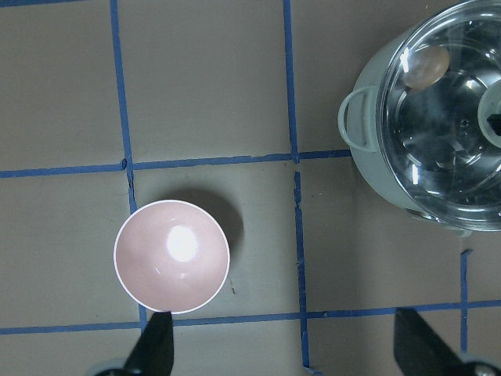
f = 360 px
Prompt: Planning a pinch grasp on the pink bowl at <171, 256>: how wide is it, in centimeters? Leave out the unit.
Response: 14.8

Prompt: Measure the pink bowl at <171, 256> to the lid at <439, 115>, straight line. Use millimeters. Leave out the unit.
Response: 415

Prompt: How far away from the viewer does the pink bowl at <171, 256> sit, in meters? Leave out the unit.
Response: 0.530

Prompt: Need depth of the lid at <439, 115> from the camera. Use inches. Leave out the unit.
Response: 18.6

